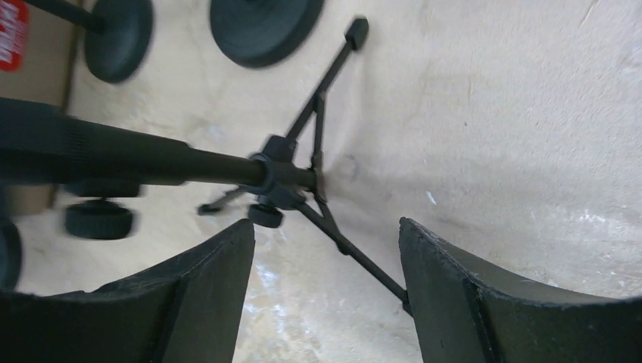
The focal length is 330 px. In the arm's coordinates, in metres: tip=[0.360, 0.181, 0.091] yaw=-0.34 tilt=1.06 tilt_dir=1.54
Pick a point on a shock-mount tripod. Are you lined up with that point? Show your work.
Shock-mount tripod: at (97, 158)
Where the gripper would land, going straight down: (379, 243)
Offset right in the image ≈ -0.031 m
Offset up in the image ≈ 0.024 m
Image right, in the arm's axes = (cos(yaw), sin(yaw)) = (cos(-0.34), sin(-0.34)) = (0.943, -0.333)
Image up, in the arm's axes = (-sin(yaw), cos(yaw)) = (0.333, 0.943)
Move = offset right * image right + offset up * image up = -0.031 * (0.943, -0.333) + 0.024 * (0.333, 0.943) = (-0.021, 0.033) m
Target = tip + move = (0.360, 0.181) + (-0.021, 0.033) = (0.339, 0.214) m
Length of the move = sqrt((-0.021)^2 + 0.033^2) = 0.039 m
Lined up (within 0.02 m)? 0.039 >= 0.02, so no
